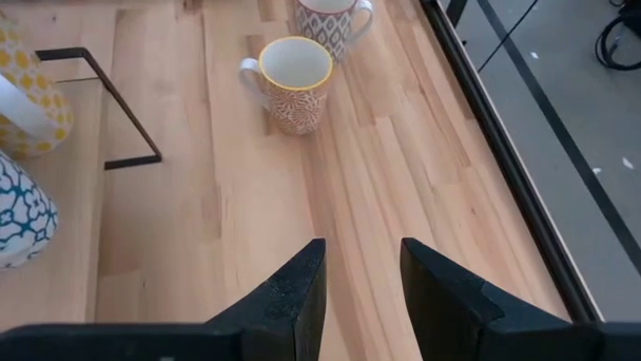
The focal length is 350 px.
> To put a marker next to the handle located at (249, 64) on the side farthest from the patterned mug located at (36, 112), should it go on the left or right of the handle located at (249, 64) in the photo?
right
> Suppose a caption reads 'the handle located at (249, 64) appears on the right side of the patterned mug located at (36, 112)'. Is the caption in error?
no
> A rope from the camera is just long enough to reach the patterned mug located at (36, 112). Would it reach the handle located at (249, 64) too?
no
